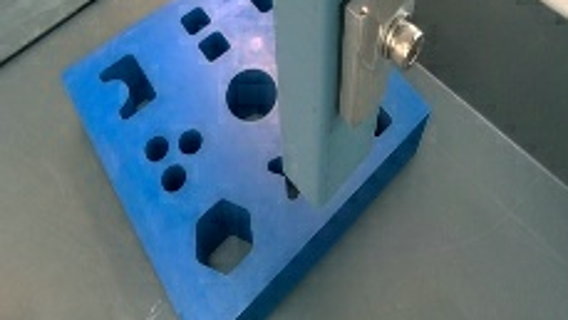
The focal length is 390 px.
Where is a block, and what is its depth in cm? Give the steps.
Position in the image: (179, 110)
Opposite edges: (109, 43), (331, 246)
Size in the image = √((331 − 109)² + (246 − 43)²) = 301 px
Physical size ≈ 23.9 cm
Distance from the camera = focal length × physical size / size in the image = 390 × 23.9 / 301 = 31.0 cm
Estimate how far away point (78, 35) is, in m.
0.419
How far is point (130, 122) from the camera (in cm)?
31.2
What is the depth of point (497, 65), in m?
0.359
